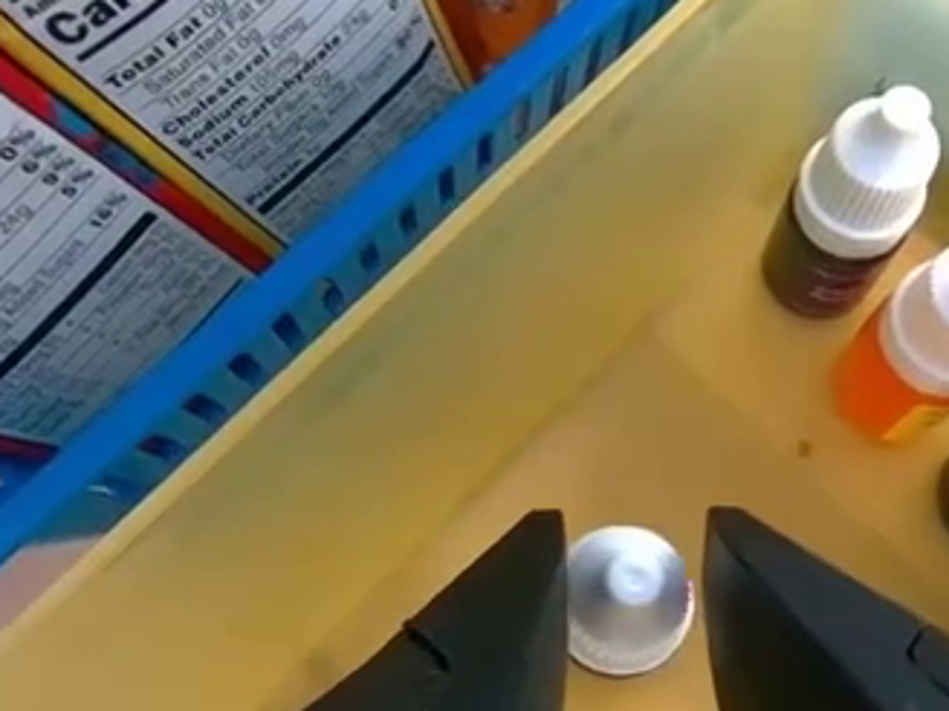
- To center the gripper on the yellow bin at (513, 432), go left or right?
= left
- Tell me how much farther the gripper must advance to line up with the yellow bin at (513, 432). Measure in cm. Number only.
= 3.8
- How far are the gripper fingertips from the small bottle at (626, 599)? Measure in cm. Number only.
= 0.6
